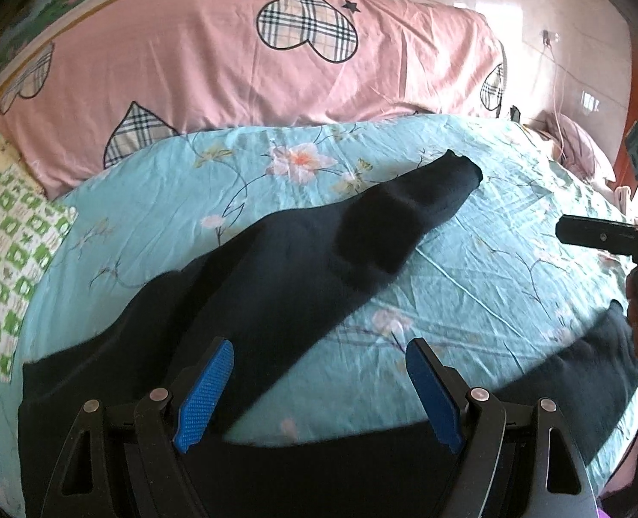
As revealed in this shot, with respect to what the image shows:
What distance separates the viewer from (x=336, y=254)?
0.265 metres

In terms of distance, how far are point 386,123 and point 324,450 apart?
547 mm

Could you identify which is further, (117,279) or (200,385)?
(117,279)

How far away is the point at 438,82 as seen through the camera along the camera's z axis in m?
0.478

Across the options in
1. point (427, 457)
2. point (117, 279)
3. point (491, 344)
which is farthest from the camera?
point (117, 279)

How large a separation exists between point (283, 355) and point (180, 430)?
0.141 meters

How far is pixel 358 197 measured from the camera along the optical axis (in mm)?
324

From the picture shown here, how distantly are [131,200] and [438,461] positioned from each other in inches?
19.55

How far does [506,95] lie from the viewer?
0.535 metres

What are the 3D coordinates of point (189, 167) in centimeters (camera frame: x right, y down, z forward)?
(-21.2, -15.3, 38.0)

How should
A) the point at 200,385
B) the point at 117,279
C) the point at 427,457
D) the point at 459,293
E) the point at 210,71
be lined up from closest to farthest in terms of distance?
the point at 200,385 → the point at 427,457 → the point at 459,293 → the point at 117,279 → the point at 210,71

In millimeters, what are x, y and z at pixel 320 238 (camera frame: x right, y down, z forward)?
(2, -20, 266)

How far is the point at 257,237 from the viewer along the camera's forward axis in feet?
0.761

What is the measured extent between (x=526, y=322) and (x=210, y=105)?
54.5 cm

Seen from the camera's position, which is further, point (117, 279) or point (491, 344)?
point (117, 279)

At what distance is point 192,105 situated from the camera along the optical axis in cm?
36.9

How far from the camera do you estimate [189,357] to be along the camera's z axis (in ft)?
0.549

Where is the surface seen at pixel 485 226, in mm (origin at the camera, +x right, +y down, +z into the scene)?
(203, -41, 273)

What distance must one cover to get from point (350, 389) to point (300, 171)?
1.004ft

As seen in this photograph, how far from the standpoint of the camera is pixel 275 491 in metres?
0.116

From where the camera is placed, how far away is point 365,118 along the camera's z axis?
1.611ft

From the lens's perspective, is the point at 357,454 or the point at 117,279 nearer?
the point at 357,454

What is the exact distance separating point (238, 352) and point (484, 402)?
0.169 metres
